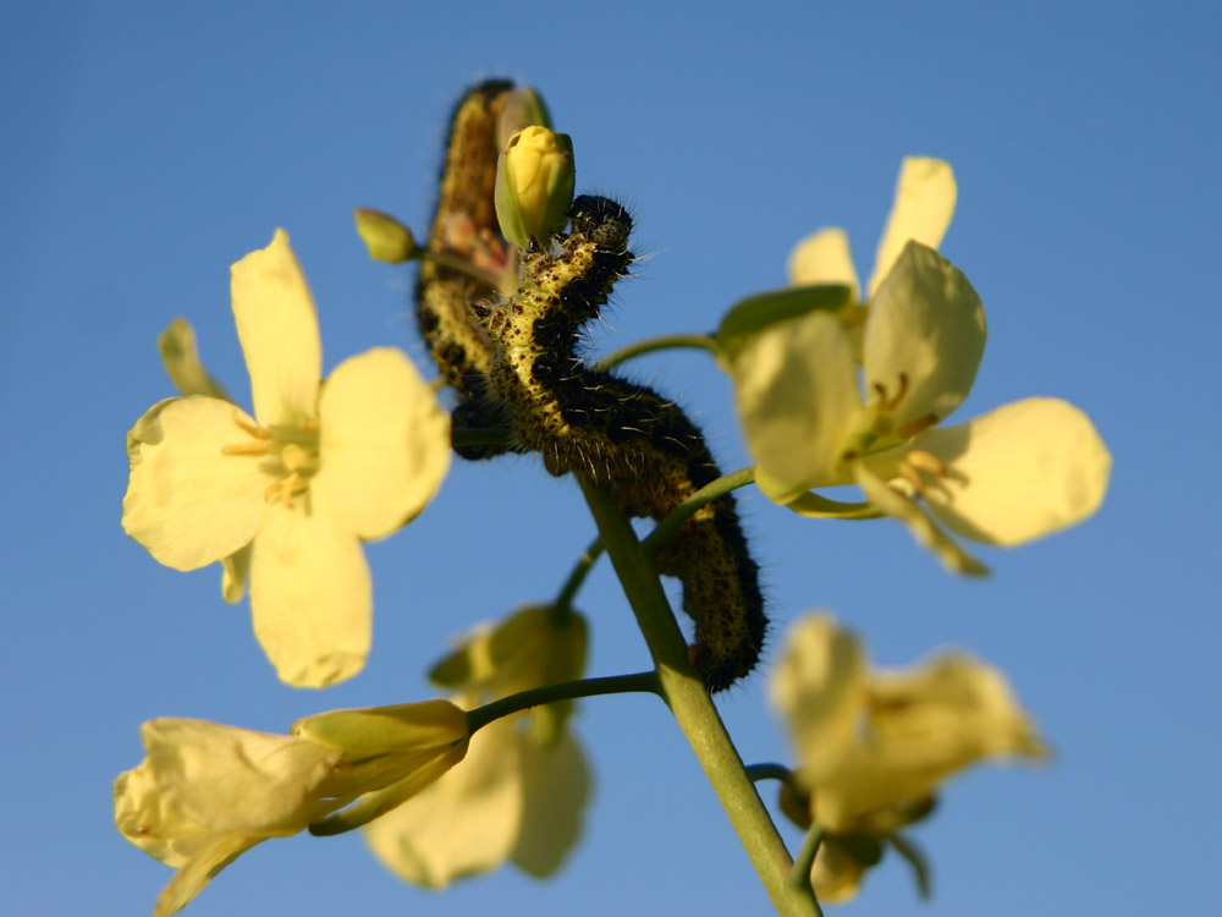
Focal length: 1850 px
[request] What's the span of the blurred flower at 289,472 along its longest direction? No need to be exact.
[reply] 1 in
